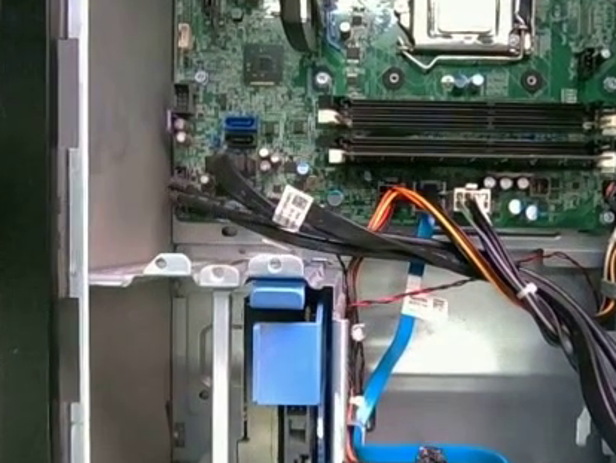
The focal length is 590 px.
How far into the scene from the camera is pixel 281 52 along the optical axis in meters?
0.325

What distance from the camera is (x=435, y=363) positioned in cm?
33.8

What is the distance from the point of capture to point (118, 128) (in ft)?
0.847

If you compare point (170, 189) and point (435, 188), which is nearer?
point (435, 188)

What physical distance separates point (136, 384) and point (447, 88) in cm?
22.0

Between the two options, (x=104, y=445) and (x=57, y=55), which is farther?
(x=104, y=445)

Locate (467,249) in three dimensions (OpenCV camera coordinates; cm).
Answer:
(7.3, 0.8, 26.6)

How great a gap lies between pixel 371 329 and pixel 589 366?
0.127m

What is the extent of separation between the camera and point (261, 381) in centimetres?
18.6

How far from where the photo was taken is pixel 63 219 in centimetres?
17.8

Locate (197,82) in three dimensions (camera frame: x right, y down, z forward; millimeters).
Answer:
(-59, -80, 327)

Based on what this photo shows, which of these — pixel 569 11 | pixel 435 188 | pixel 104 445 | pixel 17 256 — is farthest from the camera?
pixel 569 11

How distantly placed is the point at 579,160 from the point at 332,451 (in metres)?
0.205

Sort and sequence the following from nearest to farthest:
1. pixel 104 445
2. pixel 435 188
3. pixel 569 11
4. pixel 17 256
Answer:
pixel 17 256 → pixel 104 445 → pixel 435 188 → pixel 569 11

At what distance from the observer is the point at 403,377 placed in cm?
33.9

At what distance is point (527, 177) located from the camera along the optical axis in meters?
0.310

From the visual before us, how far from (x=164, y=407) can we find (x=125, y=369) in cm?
6.0

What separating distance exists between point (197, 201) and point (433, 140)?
12.6 cm

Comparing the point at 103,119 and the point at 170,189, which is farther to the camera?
the point at 170,189

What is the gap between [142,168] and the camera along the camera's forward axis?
11.34 inches

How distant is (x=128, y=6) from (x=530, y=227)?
0.745ft

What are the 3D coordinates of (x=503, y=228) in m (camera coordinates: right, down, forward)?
(0.107, -0.002, 0.316)

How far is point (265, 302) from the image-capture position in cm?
18.2
